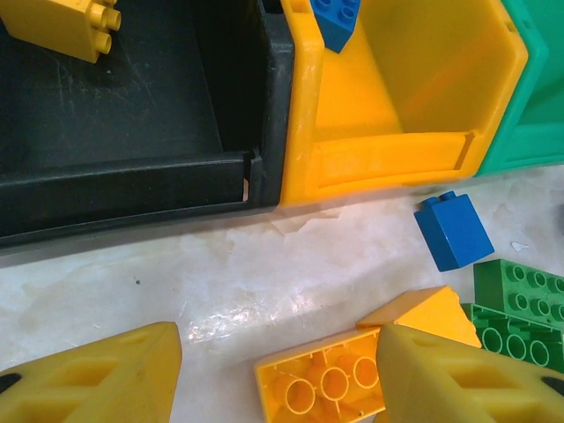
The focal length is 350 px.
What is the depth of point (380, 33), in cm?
23.1
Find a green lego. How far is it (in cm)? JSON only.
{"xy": [517, 290], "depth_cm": 19.5}
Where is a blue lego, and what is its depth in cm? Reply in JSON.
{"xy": [456, 240], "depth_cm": 19.7}
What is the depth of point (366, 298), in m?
0.184
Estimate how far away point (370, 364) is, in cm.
15.1
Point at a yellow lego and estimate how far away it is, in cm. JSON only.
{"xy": [73, 28], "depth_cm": 15.4}
